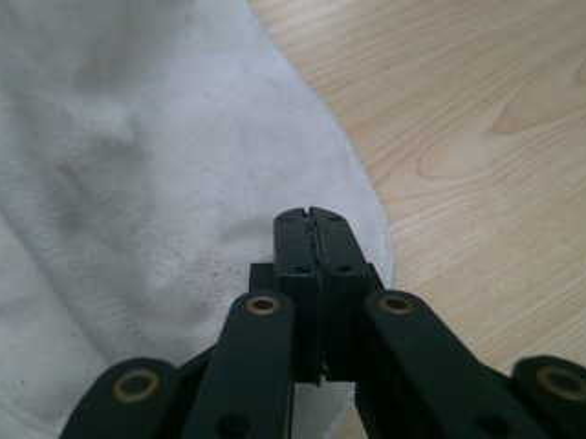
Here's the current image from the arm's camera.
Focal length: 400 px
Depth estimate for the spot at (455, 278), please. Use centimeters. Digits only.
15.5
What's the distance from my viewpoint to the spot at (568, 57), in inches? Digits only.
8.2
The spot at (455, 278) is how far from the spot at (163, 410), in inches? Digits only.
5.1
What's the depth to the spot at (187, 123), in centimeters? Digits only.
16.2
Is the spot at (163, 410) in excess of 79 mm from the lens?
No.
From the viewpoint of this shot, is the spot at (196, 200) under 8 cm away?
No.
